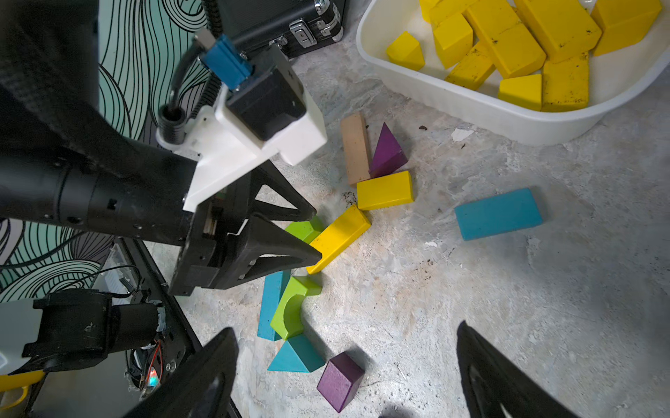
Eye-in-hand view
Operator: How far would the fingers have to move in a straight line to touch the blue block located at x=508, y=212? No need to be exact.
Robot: 18 cm.
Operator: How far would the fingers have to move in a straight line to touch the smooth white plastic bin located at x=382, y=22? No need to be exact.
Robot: 32 cm.
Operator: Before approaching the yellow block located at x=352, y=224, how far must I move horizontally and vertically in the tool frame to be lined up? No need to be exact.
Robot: 1 cm right; 5 cm down.
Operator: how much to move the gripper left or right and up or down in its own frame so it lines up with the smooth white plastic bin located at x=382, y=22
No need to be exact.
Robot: 5 cm right; 15 cm up.
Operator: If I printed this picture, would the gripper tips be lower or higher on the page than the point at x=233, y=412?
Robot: Higher.
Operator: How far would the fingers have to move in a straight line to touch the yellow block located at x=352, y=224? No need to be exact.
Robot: 17 cm.
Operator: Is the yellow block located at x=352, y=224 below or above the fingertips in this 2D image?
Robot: Above.
